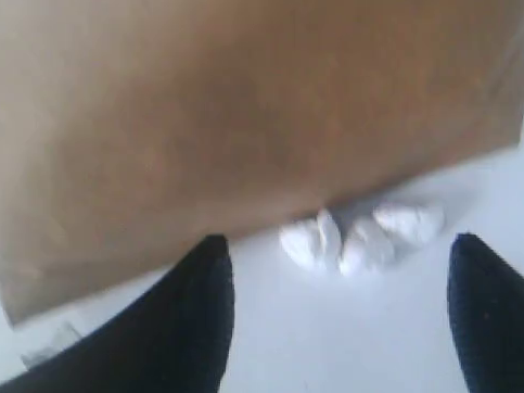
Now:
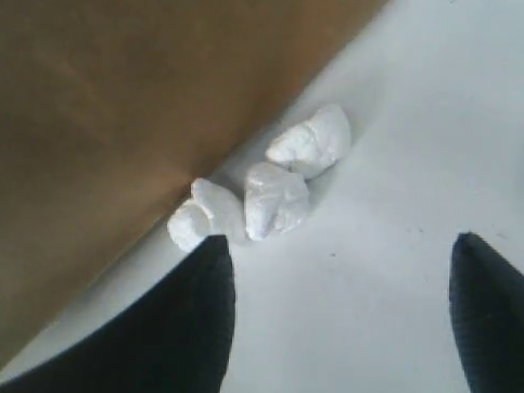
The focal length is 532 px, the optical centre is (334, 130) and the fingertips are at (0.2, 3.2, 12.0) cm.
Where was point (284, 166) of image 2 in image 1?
[384, 231]
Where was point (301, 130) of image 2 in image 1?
[411, 212]
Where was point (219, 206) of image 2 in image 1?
[331, 239]
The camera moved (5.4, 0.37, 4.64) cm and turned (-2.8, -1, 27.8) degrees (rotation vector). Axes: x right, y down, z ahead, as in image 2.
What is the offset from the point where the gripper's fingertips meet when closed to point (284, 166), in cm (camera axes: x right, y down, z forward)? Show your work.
In image 1: (384, 231)
Lens distortion: small
Corrected for the turn = (384, 231) rotated by (2.8, 1, -27.8) degrees = (428, 169)
Disparity in x = 428 − 284 = 144 px
Pixels from centre = 428 − 334 = 94 px
Depth = (focal length × move right − pixels from centre × move ahead) ÷ disparity = (532 × 5.4 − 94 × 4.64) ÷ 144 = (2872.8 − 436.16) ÷ 144 = 2436.64 ÷ 144 = 16.9 cm
Right of the camera = (x − centre x) × depth ÷ focal length = (284 − 334) × 16.9 ÷ 532 = -1.6 cm
Down from the camera = (y − centre y) × depth ÷ focal length = (166 − 130) × 16.9 ÷ 532 = 1.1 cm
Offset = (right, down, depth) − fingertips = (-1.6, 1.1, 16.9) − (0.2, 3.2, 12.0) = (-1.8, -2.1, 4.9) cm
Between the fingers? no
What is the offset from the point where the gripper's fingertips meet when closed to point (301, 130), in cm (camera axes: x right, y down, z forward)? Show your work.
In image 1: (411, 212)
Lens distortion: small
Corrected for the turn = (411, 212) rotated by (2.8, 1, -27.8) degrees = (443, 139)
Disparity in x = 443 − 301 = 142 px
Pixels from centre = 443 − 334 = 109 px
Depth = (focal length × move right − pixels from centre × move ahead) ÷ disparity = (532 × 5.4 − 109 × 4.64) ÷ 142 = (2872.8 − 505.76) ÷ 142 = 2367.04 ÷ 142 = 16.7 cm
Right of the camera = (x − centre x) × depth ÷ focal length = (301 − 334) × 16.7 ÷ 532 = -1.0 cm
Down from the camera = (y − centre y) × depth ÷ focal length = (130 − 130) × 16.7 ÷ 532 = 0.0 cm
Offset = (right, down, depth) − fingertips = (-1.0, 0.0, 16.7) − (0.2, 3.2, 12.0) = (-1.2, -3.2, 4.7) cm
Between the fingers? no
